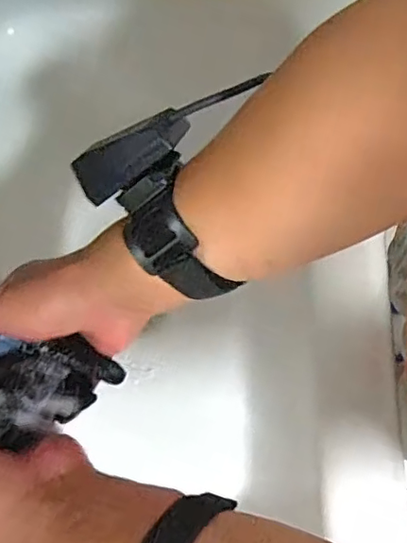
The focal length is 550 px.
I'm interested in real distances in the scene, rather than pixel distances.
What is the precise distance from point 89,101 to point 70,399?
0.30 meters

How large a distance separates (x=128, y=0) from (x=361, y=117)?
35.5 cm

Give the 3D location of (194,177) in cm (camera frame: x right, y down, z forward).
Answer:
(-0.4, -4.9, 27.7)

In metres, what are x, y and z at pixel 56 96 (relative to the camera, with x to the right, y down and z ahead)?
(-0.139, -0.168, 0.519)

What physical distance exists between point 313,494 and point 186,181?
0.37 meters

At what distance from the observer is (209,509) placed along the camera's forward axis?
303 mm

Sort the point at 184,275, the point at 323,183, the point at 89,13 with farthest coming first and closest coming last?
the point at 89,13 → the point at 184,275 → the point at 323,183

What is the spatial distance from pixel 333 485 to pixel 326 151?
1.011ft

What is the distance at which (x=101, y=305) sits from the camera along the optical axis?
1.103 ft

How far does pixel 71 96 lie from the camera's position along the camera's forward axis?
522 millimetres

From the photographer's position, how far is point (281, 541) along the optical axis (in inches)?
10.74

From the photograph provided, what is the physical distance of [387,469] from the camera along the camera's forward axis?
0.44 meters

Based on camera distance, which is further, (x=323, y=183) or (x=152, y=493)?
(x=152, y=493)

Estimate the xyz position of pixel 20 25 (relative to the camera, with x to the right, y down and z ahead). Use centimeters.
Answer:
(-16.6, -22.7, 49.4)

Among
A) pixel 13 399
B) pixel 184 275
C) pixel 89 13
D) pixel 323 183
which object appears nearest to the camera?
pixel 323 183

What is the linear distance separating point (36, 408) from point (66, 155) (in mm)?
274

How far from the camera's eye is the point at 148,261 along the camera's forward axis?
0.30 metres

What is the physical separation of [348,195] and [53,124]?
1.184 ft

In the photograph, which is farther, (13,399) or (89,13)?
(89,13)

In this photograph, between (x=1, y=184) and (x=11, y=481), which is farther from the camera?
(x=1, y=184)

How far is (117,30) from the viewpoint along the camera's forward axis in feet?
1.67

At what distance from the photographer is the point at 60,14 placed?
498mm

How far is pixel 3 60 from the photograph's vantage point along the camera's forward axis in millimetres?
500
